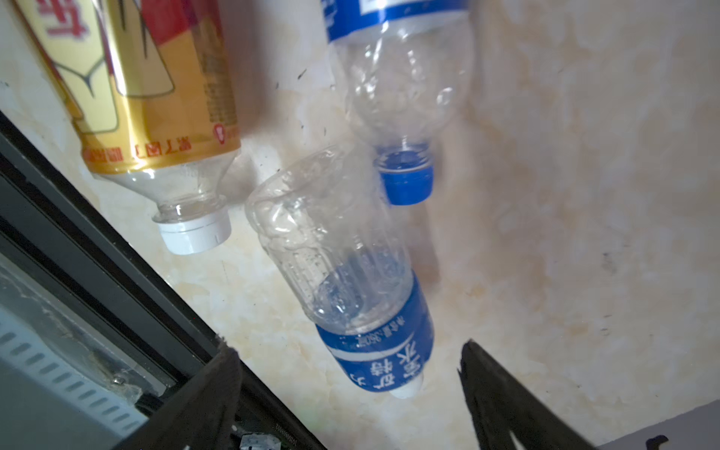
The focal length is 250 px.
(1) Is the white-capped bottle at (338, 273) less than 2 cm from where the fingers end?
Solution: no
